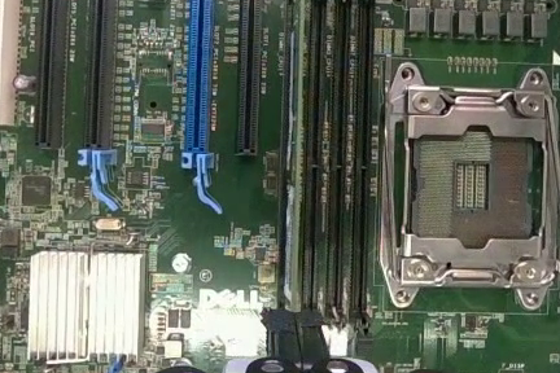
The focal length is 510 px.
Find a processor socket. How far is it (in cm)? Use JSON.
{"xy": [472, 188], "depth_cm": 21.6}
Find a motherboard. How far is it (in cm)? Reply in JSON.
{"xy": [342, 73], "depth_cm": 21.7}
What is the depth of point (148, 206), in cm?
21.5
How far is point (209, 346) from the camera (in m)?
0.213
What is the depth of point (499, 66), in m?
0.220
